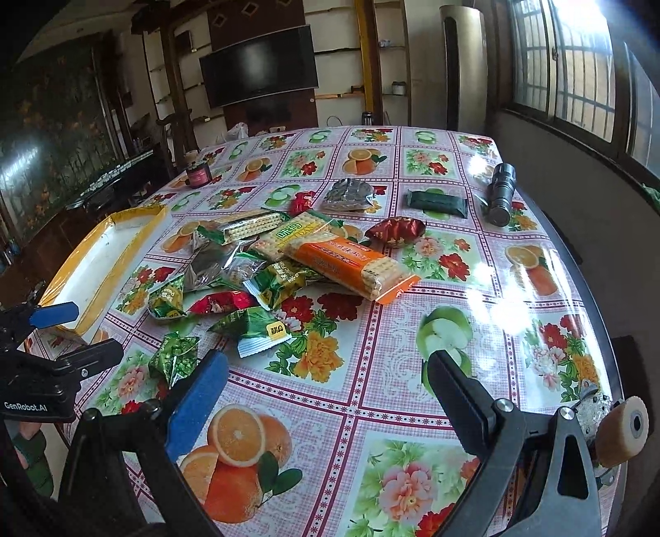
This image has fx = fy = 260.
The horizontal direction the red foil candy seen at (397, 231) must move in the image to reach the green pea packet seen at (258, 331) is left.
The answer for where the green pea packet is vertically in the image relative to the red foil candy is down.
